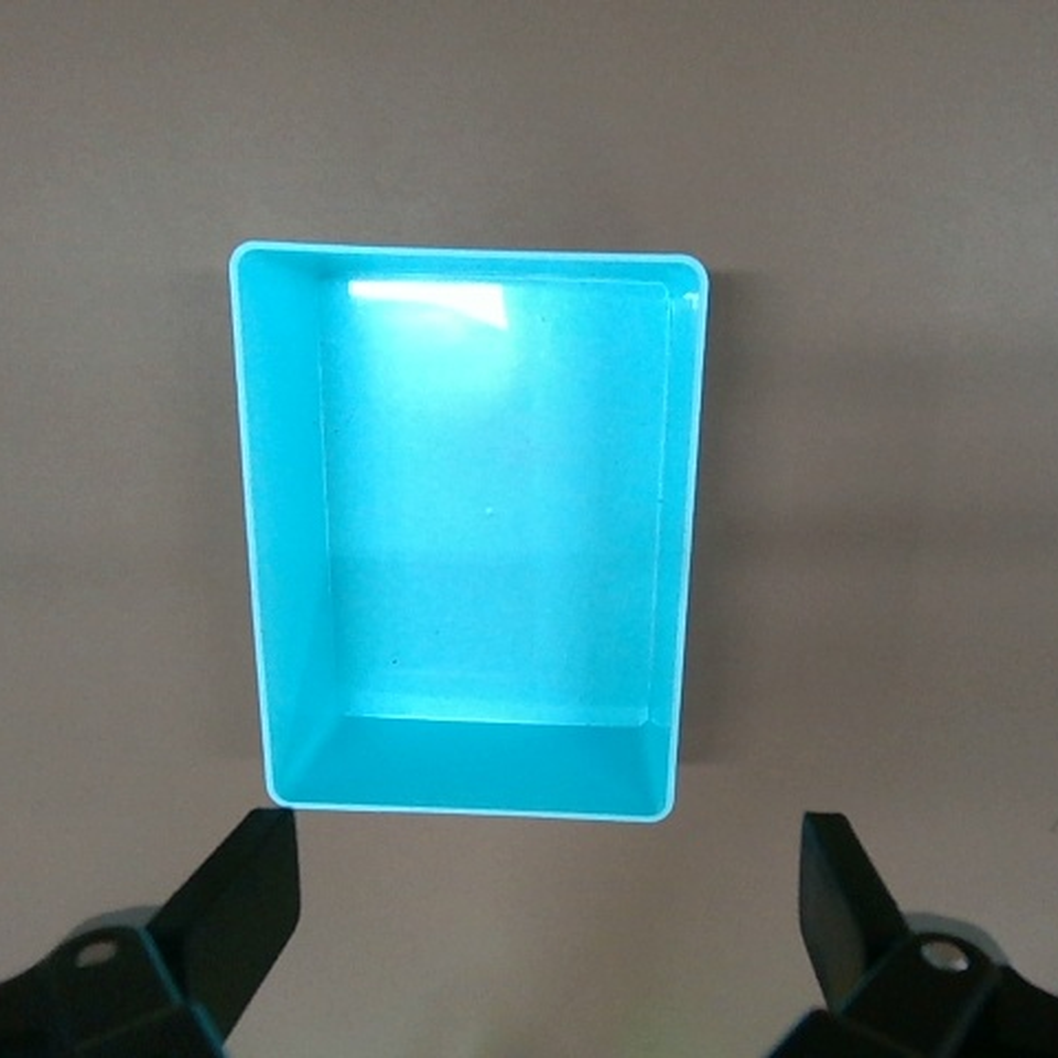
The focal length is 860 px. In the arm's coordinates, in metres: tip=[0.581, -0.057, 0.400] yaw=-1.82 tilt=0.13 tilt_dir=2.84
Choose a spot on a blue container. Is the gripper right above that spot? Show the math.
Blue container: pixel (470, 419)
Spot straight below the gripper: (589, 496)
Gap right in the image ≈ -0.075 m
Gap up in the image ≈ 0.052 m
Image right, in the arm's axes = (cos(yaw), sin(yaw)) = (cos(-1.82), sin(-1.82)) = (-0.247, -0.969)
Image up, in the arm's axes = (-sin(yaw), cos(yaw)) = (0.969, -0.247)
Move = gap right × image right + gap up × image up = -0.075 × (-0.247, -0.969) + 0.052 × (0.969, -0.247) = (0.069, 0.060) m
Goal = tip + move = (0.581, -0.057) + (0.069, 0.060) = (0.650, 0.003) m
Length of the move = √(0.069² + 0.060²) = 0.091 m
Lined up (within 0.02 m)? 0.091 ≥ 0.02, so no
